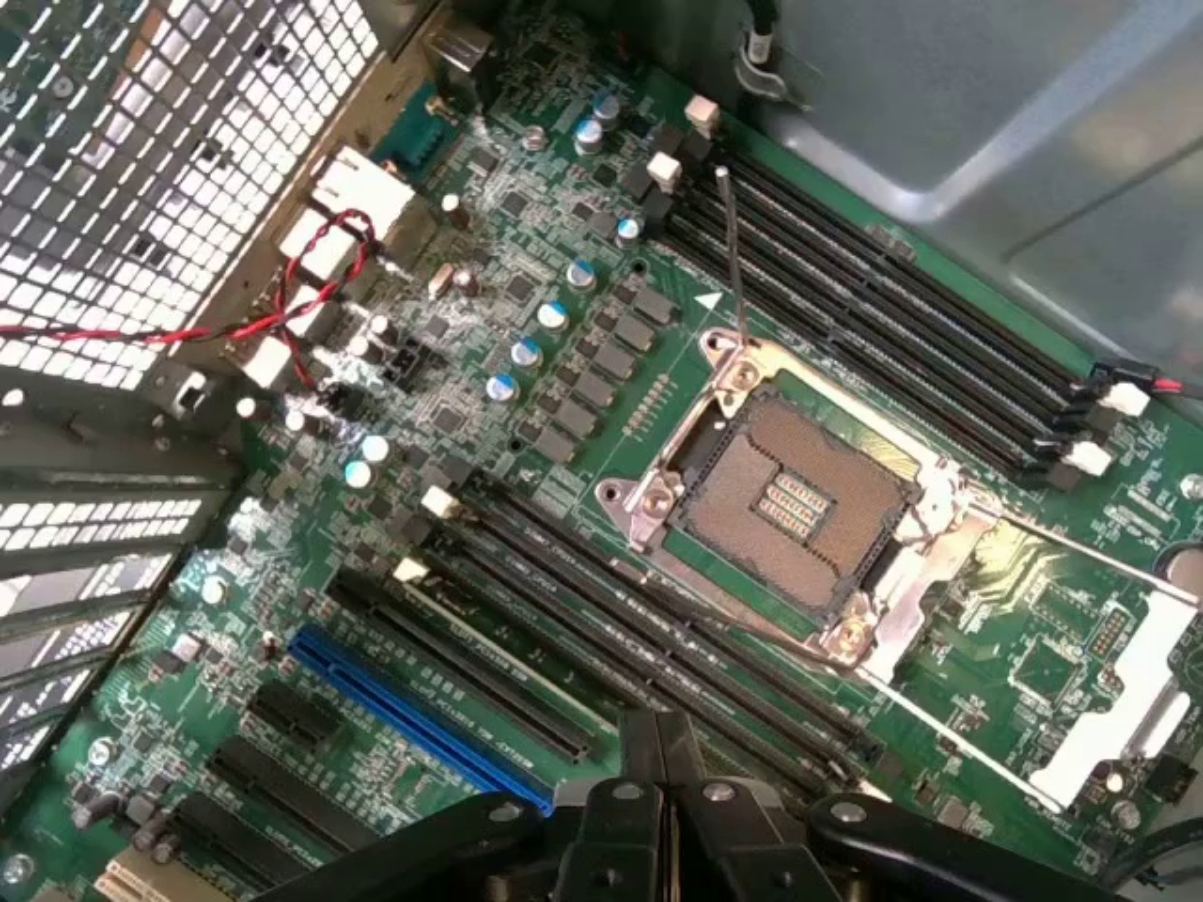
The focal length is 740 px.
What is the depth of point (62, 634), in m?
0.195
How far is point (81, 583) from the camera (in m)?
0.188
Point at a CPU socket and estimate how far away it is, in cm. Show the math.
Position in the image: (799, 506)
Edges: (675, 431), (921, 594)
Size in pixels = √((921 - 675)² + (594 - 431)²) = 295 px
True size ≈ 8.6 cm
Depth = focal length · true size / size in pixels = 740 · 8.6 / 295 = 21.6 cm
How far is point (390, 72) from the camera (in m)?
0.202
